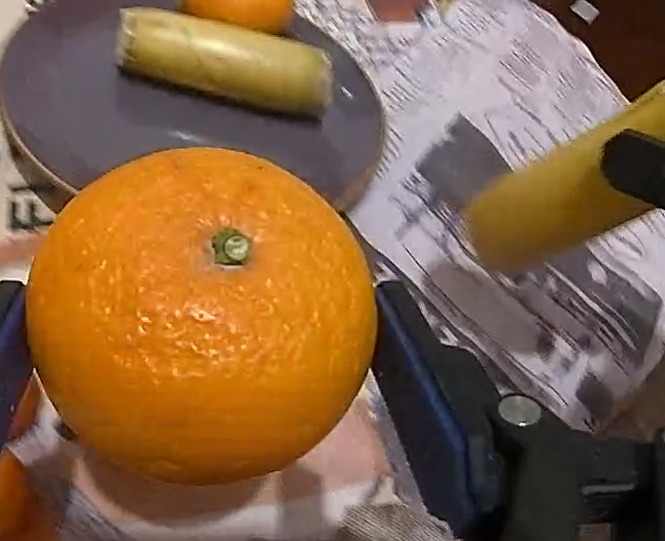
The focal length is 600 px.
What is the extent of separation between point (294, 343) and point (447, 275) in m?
0.200

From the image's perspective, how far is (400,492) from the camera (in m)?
0.221

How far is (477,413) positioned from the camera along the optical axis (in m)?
0.087

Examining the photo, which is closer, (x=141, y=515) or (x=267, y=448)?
(x=267, y=448)

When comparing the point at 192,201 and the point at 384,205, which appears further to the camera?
the point at 384,205

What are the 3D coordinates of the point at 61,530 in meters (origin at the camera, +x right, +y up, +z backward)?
(-0.083, -0.092, -0.174)

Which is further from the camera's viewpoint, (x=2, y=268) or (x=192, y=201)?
(x=2, y=268)

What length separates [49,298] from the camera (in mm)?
91

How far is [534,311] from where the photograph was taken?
0.959ft

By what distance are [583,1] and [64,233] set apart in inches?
80.55

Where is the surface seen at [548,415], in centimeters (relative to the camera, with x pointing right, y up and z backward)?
(3.3, -2.3, -8.6)

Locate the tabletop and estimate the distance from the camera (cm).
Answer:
(544,54), 40.5 cm

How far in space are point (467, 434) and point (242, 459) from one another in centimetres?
3.7

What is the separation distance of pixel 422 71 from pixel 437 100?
0.090ft

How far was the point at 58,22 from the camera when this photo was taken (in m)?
0.266

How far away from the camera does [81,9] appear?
0.912 feet

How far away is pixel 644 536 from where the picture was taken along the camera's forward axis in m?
0.071

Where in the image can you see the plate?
[65, 83]

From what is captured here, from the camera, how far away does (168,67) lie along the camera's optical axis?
26.9cm
